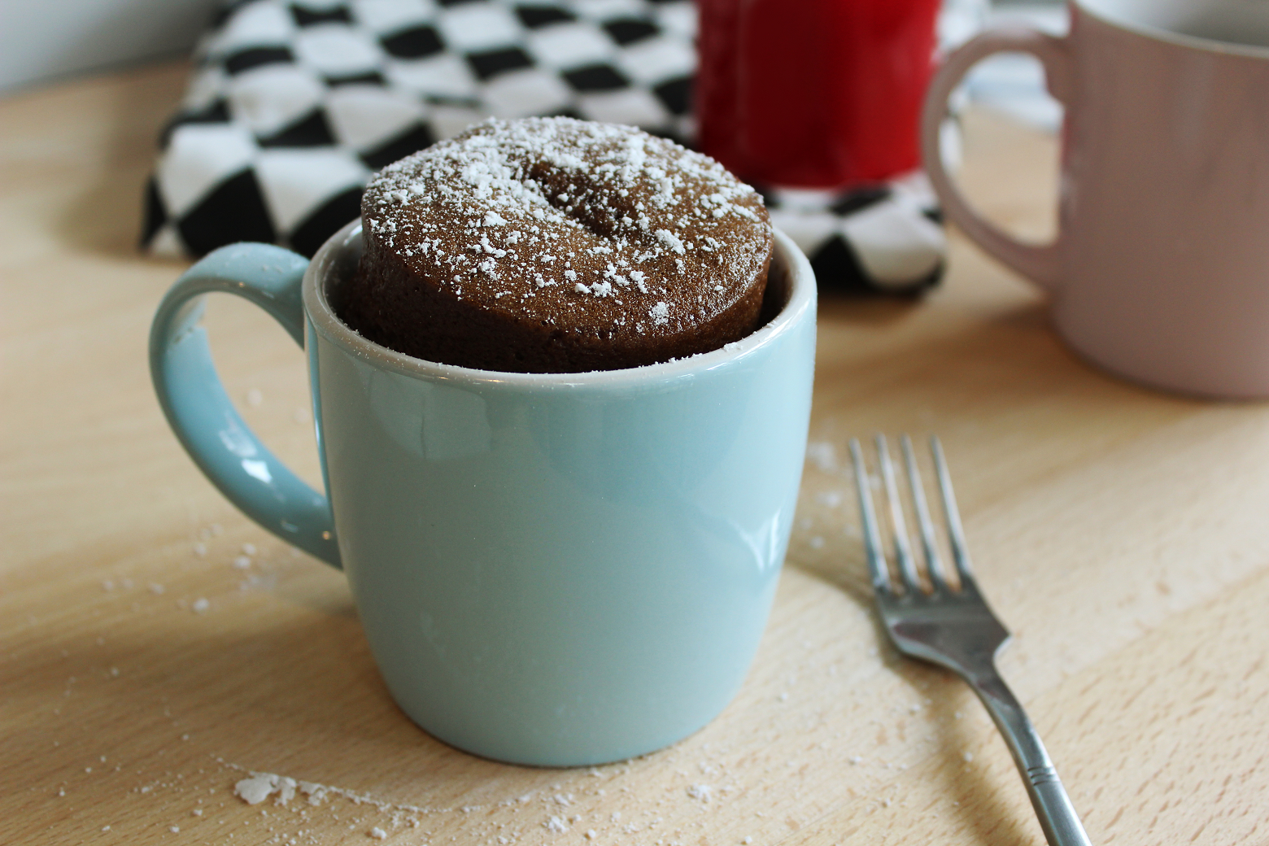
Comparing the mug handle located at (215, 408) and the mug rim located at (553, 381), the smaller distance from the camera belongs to the mug rim.
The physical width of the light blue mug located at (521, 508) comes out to 104 mm.
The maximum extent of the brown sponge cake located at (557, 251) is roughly 68 mm.
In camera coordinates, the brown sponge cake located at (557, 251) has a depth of 302 mm.
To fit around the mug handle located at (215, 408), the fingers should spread 29 mm.
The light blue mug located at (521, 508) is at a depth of 299 mm.
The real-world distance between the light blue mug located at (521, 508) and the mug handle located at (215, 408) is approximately 83 mm.
